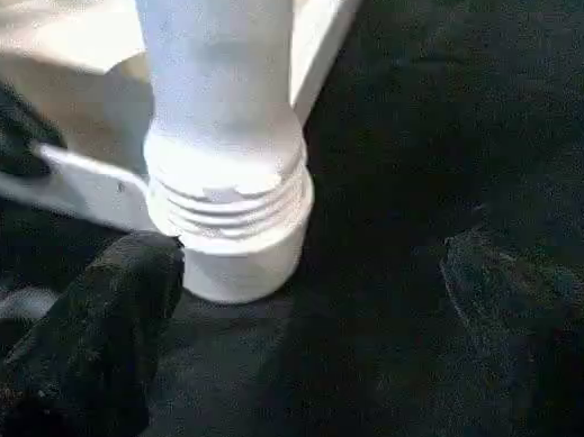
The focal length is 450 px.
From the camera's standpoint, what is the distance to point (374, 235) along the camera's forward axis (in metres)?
0.213

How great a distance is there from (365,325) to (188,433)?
3.12 inches

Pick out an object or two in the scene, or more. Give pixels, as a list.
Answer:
- corner socket (227, 221)

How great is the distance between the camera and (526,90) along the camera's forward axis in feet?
0.958

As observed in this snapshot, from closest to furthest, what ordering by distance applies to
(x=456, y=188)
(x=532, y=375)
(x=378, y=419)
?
(x=532, y=375) < (x=378, y=419) < (x=456, y=188)

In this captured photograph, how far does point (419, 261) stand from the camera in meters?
0.203

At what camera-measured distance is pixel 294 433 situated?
0.520 feet

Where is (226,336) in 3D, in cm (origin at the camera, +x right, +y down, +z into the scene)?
(-2.7, 4.8, 18.1)

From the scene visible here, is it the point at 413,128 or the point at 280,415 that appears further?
the point at 413,128

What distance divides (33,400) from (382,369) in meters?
0.142

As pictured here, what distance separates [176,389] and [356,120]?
0.179 meters

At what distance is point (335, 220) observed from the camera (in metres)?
0.218

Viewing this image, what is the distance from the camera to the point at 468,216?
22.0 cm

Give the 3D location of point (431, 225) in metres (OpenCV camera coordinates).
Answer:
(0.068, 0.003, 0.217)

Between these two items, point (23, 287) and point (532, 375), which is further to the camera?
point (23, 287)

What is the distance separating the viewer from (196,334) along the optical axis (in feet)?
0.594

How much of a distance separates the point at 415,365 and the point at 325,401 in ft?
0.125

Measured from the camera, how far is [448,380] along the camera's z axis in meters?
0.170
